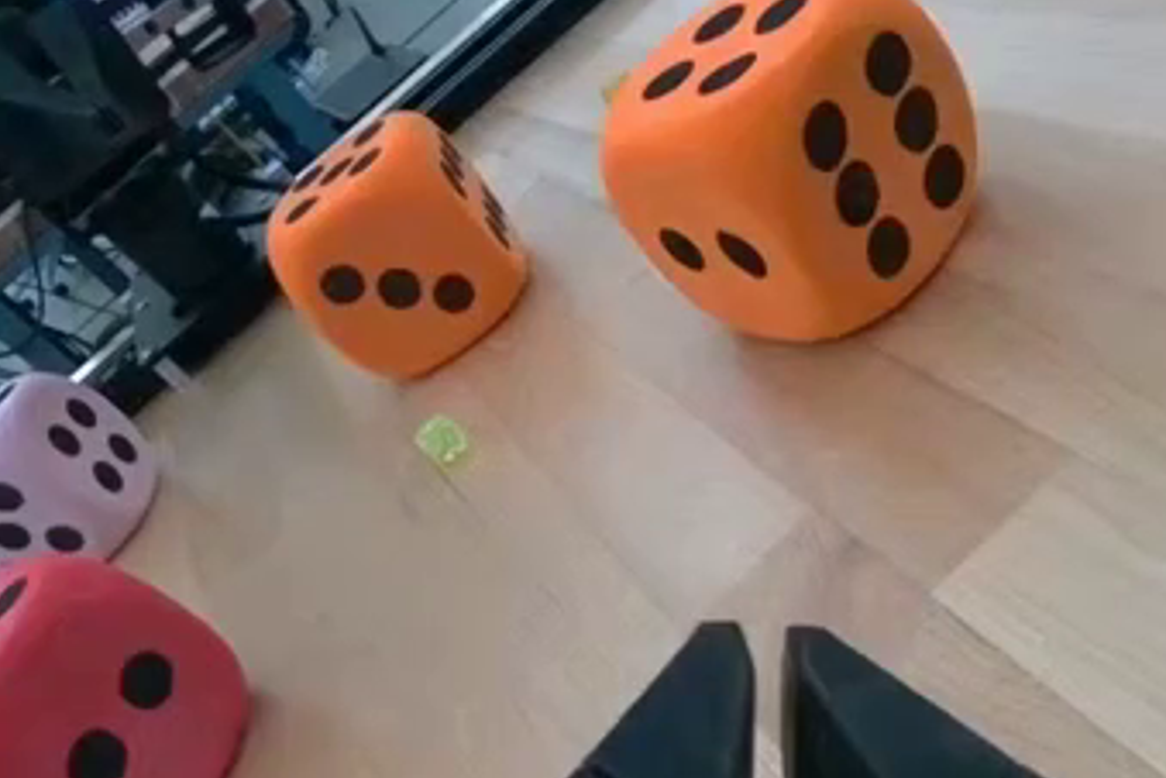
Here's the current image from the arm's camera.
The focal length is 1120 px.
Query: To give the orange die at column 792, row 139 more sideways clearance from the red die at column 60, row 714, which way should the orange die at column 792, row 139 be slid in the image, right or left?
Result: right
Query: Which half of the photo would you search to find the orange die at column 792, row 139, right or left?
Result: right
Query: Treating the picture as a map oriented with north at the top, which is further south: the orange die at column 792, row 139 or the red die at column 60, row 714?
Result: the red die
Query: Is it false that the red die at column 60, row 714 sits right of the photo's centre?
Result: yes
